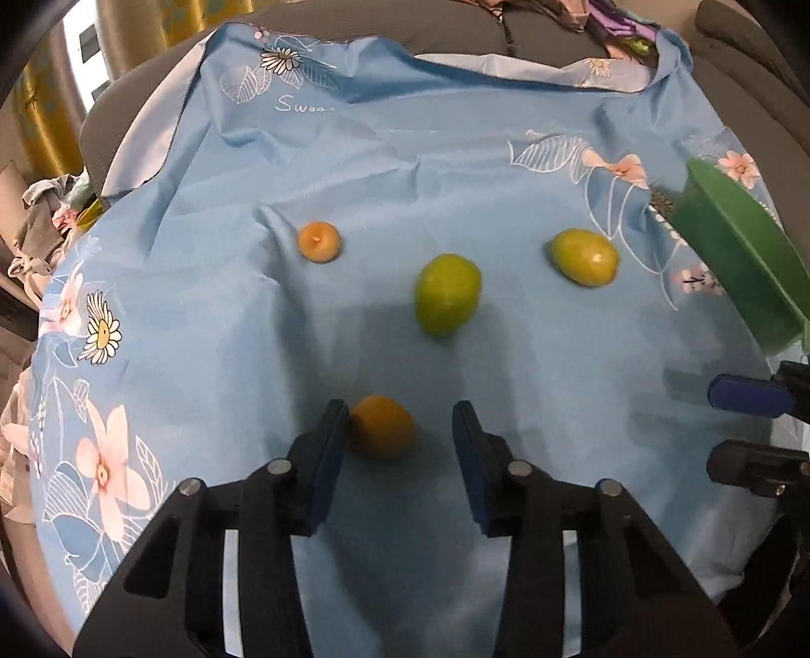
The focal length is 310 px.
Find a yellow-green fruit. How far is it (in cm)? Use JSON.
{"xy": [584, 255], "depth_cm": 15.6}
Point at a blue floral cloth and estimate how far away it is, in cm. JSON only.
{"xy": [405, 167], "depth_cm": 19.3}
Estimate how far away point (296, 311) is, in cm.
15.5
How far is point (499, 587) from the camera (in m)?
0.093
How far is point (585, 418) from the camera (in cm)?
13.2
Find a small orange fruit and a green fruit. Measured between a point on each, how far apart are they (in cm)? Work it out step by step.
Small orange fruit: at (382, 425), depth ~ 11.7 cm
Green fruit: at (448, 293), depth ~ 14.1 cm
Difference in the image plane ~ 6.1 cm
Depth difference = 14.1 - 11.7 = 2.4 cm
Straight-line distance = sqrt(difference in the image plane**2 + depth difference**2) = sqrt(6.1**2 + 2.4**2) = 6.6 cm
